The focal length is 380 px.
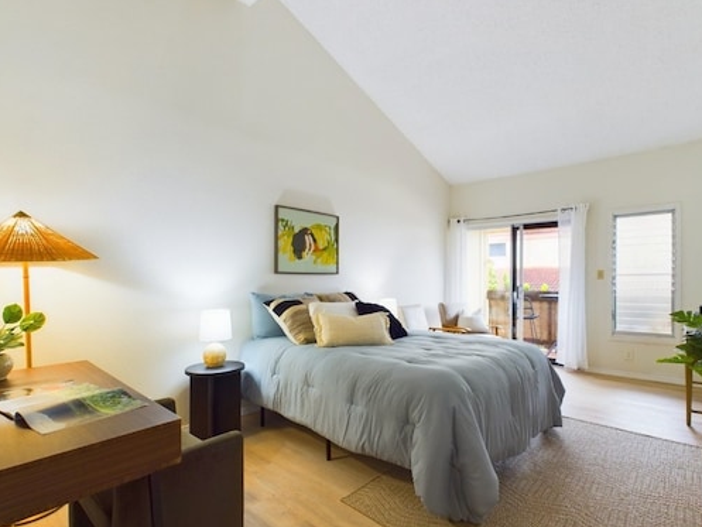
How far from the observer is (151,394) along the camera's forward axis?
2795 mm

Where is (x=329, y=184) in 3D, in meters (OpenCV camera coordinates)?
(-0.20, -0.81, 4.02)

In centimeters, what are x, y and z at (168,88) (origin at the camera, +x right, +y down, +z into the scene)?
(-130, -126, 295)

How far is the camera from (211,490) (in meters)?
1.45

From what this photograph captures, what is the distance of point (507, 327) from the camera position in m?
5.17

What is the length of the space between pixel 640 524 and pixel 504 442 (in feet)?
2.18

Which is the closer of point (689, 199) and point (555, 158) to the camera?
point (689, 199)

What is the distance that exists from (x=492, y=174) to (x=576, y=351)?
258 cm

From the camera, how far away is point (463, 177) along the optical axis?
18.1ft

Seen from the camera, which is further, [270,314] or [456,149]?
[456,149]

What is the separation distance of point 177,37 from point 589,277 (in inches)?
188

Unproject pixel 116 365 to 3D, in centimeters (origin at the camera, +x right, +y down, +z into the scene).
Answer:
(-154, 69, 265)

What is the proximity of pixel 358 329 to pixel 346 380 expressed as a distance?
0.65 meters

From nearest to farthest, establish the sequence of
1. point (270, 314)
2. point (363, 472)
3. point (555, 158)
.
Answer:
point (363, 472), point (270, 314), point (555, 158)

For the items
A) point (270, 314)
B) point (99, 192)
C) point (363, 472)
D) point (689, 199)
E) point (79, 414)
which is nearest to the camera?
point (79, 414)

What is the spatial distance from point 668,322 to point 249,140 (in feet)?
15.5

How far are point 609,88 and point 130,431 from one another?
4.41 metres

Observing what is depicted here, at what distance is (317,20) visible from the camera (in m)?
3.78

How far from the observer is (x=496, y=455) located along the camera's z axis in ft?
6.28

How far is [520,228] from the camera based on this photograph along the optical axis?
5085mm

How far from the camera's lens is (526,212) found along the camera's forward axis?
4.99 meters

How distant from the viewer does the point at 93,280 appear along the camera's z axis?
2591mm
